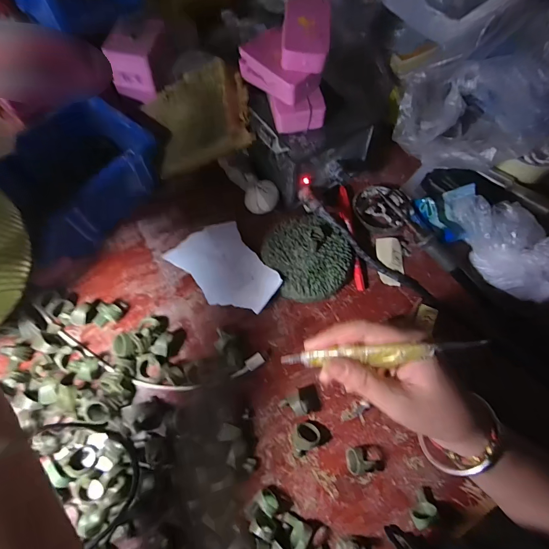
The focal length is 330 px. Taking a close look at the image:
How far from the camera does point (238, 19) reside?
1.605ft

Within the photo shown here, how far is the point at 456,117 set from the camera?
0.416 metres

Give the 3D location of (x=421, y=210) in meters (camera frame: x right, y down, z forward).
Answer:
(0.183, -0.080, 0.414)

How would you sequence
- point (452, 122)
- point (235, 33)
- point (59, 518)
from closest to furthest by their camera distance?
point (59, 518) < point (452, 122) < point (235, 33)

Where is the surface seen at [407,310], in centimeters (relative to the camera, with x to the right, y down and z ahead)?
(15.2, 4.2, 38.4)

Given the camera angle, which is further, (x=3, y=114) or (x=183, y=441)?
(x=3, y=114)

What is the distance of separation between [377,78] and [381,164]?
0.397ft

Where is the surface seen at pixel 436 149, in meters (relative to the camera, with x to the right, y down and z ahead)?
(0.212, -0.163, 0.437)

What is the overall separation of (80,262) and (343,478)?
0.372m

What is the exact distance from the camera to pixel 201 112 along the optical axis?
379 millimetres

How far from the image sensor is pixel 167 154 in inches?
15.93

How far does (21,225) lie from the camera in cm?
30.7

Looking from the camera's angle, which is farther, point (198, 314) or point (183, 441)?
point (198, 314)

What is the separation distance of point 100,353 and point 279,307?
0.200 meters

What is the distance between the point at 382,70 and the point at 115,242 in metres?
0.422

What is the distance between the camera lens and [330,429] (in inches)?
13.26

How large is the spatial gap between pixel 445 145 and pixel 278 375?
357 mm

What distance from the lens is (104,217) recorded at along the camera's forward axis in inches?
14.92

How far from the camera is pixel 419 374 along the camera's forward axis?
244 millimetres

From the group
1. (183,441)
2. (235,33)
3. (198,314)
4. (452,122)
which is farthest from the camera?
(235,33)

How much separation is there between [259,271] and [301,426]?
168 mm

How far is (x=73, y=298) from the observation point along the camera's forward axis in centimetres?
37.8

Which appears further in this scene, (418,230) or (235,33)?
(235,33)
